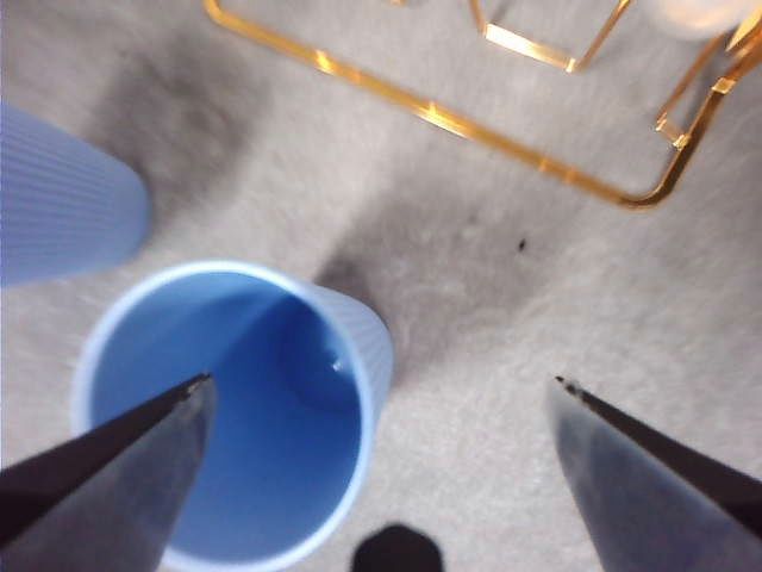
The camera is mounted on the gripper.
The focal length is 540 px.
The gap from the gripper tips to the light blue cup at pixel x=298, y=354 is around five inches.
